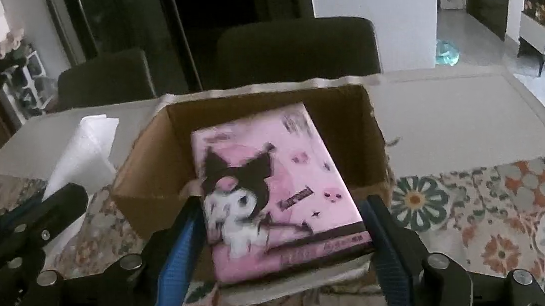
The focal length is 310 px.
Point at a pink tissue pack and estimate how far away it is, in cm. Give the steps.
Location: (279, 209)
Edge pixels: (203, 212), (341, 177)
Apparent size = √((341 - 203)² + (212 - 177)²) = 142 px
Real size ≈ 5.0 cm
Distance = focal length · real size / apparent size = 310 · 5.0 / 142 = 10.9 cm
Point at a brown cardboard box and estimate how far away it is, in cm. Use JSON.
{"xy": [157, 169], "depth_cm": 31.8}
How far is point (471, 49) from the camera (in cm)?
223.1
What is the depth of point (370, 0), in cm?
130.2
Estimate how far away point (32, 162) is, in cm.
58.9
